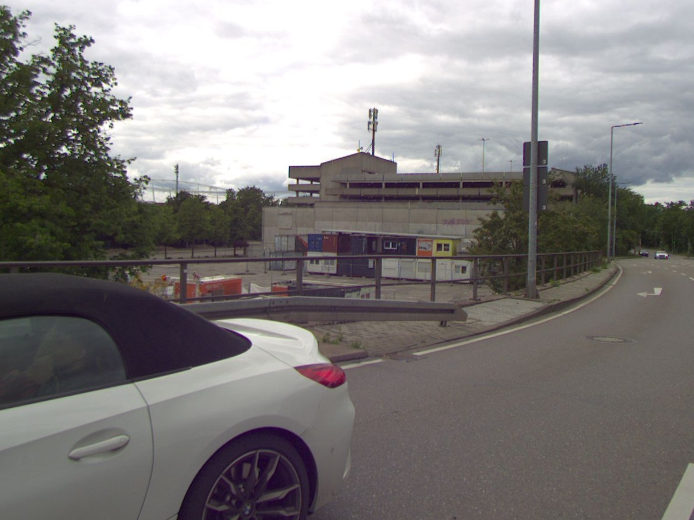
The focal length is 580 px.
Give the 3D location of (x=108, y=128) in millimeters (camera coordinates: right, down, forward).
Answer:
(-8233, -4367, 19300)

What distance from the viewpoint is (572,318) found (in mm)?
12170

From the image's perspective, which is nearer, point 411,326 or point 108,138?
point 411,326

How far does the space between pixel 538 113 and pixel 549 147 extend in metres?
0.85

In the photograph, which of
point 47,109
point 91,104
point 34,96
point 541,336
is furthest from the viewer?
point 47,109

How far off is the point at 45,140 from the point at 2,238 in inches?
161

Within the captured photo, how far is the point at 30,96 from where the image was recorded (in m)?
16.0

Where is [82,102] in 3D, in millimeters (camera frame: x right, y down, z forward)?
(-8432, -4834, 17752)

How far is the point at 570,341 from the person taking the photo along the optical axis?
30.4 ft

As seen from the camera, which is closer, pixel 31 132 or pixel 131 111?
pixel 31 132

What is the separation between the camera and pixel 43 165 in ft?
58.3

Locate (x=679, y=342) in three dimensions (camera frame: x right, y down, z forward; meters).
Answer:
(5.06, 1.20, 9.35)

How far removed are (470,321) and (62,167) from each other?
1297 centimetres

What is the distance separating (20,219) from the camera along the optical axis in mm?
15634

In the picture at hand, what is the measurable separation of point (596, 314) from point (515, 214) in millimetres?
20426

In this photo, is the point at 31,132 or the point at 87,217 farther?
the point at 87,217

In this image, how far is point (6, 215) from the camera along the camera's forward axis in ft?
51.8

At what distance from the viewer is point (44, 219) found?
14804 mm

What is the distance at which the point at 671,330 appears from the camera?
10.8 metres

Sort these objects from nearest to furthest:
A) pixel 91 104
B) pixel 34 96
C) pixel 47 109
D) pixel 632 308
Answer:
pixel 632 308, pixel 34 96, pixel 91 104, pixel 47 109

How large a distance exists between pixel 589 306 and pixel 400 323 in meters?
7.24

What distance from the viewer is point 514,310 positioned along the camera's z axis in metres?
12.5

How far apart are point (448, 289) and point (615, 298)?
166 feet
